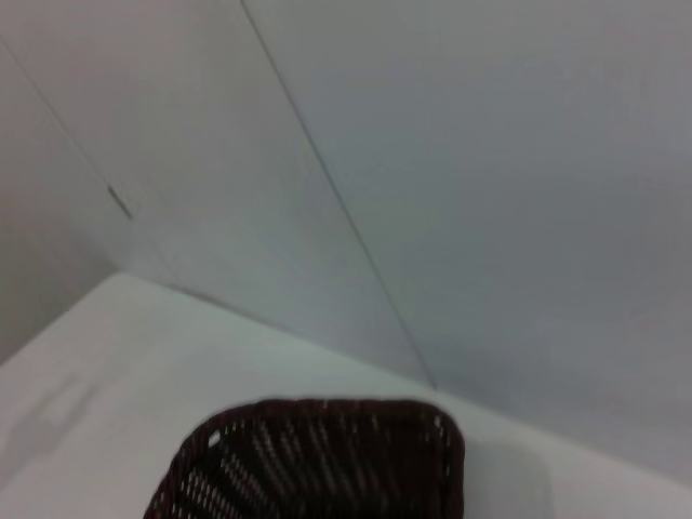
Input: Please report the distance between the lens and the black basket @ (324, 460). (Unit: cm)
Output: 52.6 centimetres
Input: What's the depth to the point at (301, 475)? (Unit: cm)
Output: 53.7 centimetres
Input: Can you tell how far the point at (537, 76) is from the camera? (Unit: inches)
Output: 11.9 inches
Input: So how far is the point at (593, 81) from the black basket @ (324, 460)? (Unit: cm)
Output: 35.9 centimetres
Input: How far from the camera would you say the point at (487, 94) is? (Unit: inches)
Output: 12.9 inches
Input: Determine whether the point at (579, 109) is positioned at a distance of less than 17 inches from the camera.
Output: yes
